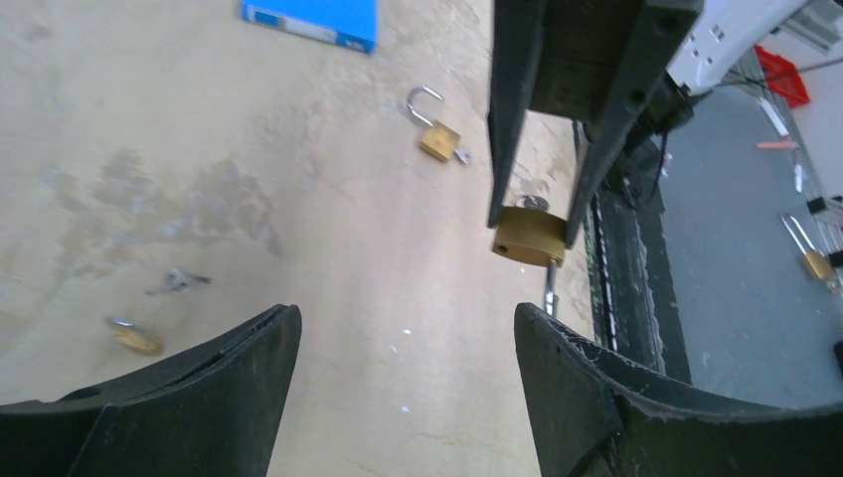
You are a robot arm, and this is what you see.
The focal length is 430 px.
The along-axis distance from the fingertips to the padlock at (440,139) works out to 14.5 inches.
To reach the padlock at (440,139), the hand has to go right.
